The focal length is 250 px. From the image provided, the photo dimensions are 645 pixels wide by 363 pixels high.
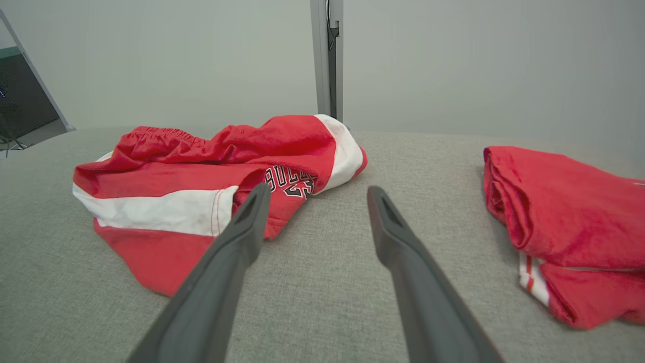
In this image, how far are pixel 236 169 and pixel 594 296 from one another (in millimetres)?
275

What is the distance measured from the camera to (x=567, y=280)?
0.156 metres

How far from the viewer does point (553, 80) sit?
536mm

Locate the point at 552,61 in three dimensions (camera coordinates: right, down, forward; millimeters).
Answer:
(501, -251, 517)

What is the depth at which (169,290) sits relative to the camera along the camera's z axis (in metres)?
0.165

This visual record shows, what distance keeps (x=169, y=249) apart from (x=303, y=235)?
0.339ft

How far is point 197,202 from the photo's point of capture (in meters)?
0.194

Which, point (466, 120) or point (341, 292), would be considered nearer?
point (341, 292)

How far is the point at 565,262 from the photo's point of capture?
0.162m

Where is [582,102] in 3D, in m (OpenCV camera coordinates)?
(0.600, -0.172, 0.543)

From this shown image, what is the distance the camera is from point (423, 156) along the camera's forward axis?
316 mm

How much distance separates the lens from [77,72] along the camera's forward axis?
765mm

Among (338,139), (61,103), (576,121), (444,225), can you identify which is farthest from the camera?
(61,103)

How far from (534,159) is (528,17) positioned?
44.5cm

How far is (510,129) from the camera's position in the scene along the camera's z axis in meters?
0.617

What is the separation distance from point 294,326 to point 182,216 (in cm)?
11.9

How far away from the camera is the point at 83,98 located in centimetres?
82.0

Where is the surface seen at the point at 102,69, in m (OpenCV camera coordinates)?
(-0.683, -0.335, 0.744)

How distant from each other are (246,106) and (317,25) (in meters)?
0.298

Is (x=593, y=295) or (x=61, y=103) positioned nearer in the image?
(x=593, y=295)

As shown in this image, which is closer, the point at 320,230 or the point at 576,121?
the point at 320,230

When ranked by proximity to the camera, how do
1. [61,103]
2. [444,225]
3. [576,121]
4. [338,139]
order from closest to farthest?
[444,225] < [338,139] < [576,121] < [61,103]

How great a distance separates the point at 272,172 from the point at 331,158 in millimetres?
60
